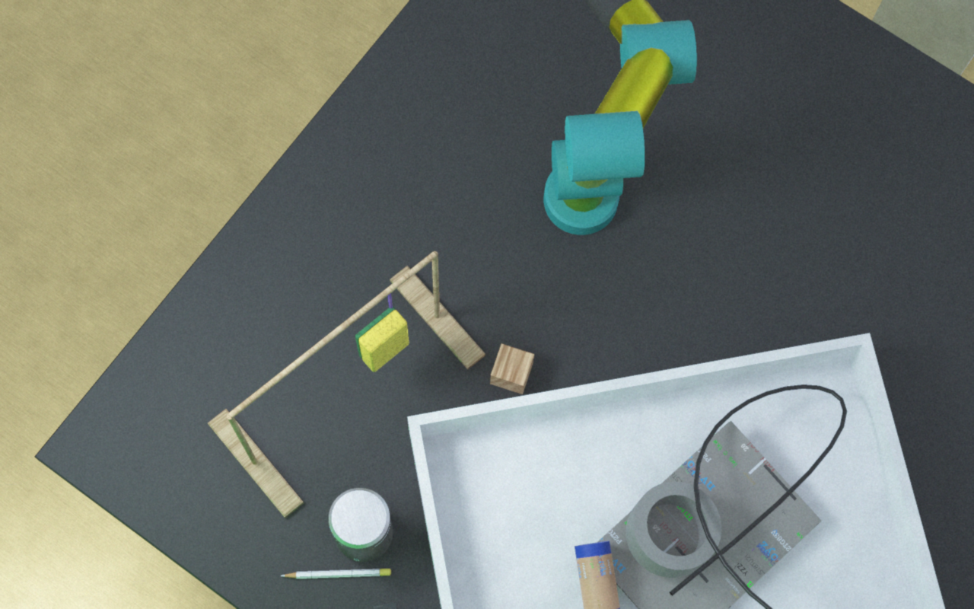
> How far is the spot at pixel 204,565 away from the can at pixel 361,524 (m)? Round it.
0.2 m.
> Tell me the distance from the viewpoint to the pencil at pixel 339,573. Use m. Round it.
2.1 m.
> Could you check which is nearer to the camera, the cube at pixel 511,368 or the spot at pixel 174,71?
The cube at pixel 511,368.
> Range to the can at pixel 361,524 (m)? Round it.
2.0 m.
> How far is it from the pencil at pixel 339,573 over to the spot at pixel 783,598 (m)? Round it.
0.6 m.
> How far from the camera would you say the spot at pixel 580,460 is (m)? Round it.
2.1 m.
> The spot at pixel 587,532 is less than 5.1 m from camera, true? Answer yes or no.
Yes.
